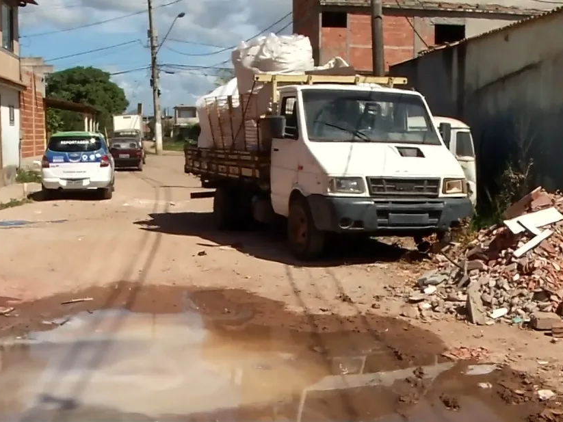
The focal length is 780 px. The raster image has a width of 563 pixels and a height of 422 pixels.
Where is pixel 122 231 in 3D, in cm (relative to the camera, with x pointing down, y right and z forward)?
(36, -275, 1371)

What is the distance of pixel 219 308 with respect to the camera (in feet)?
27.0

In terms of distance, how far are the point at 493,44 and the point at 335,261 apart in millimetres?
6646

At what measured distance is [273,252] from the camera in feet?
37.5

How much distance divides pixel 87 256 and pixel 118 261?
653 mm

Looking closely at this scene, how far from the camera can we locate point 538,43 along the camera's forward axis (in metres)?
13.3

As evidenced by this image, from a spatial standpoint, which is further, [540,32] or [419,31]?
[419,31]

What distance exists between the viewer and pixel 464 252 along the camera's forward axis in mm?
9488

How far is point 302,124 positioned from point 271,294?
2637 mm

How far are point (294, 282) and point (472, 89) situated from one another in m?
8.00

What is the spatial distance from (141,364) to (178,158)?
40.0m

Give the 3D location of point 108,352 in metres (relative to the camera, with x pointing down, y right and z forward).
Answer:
(1.16, -1.42, 6.48)

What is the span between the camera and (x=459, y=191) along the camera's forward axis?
403 inches

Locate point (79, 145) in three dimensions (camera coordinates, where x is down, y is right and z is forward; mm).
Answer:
(-1605, -4947, 19333)

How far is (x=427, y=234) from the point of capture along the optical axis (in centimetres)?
1043

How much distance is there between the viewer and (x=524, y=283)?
26.0 ft

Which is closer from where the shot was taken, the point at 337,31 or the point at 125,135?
the point at 337,31

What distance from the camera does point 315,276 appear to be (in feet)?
31.8

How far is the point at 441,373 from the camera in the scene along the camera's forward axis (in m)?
5.98

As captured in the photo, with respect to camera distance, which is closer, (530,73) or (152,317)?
(152,317)

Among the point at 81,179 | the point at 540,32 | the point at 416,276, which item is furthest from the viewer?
the point at 81,179

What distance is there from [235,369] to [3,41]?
23.6m

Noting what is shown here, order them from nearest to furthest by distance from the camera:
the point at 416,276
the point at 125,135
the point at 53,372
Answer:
the point at 53,372, the point at 416,276, the point at 125,135
